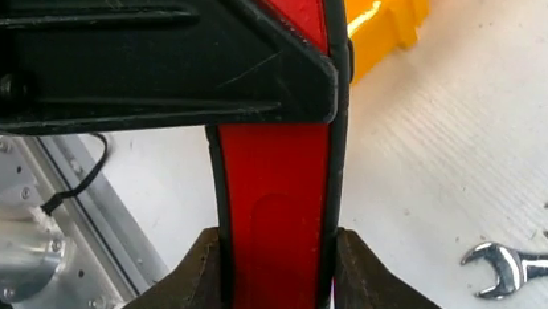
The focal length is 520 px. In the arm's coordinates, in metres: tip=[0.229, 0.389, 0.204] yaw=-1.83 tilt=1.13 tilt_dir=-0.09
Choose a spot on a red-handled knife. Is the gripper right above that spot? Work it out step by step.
Red-handled knife: pixel (275, 238)
Spot straight below the gripper: (277, 243)
Error right in the image ≈ 0.007 m
Error up in the image ≈ 0.000 m
Image right, in the arm's axes = (cos(yaw), sin(yaw)) = (cos(-1.83), sin(-1.83)) = (-0.256, -0.967)
Image up, in the arm's axes = (-sin(yaw), cos(yaw)) = (0.967, -0.256)
Move = error right * image right + error up * image up = 0.007 * (-0.256, -0.967) + 0.000 * (0.967, -0.256) = (-0.002, -0.007) m
New position = tip + move = (0.229, 0.389) + (-0.002, -0.007) = (0.227, 0.382) m
Distance to move = sqrt((-0.002)^2 + (-0.007)^2) = 0.007 m
Lined up (within 0.02 m)? 0.007 < 0.02, so yes
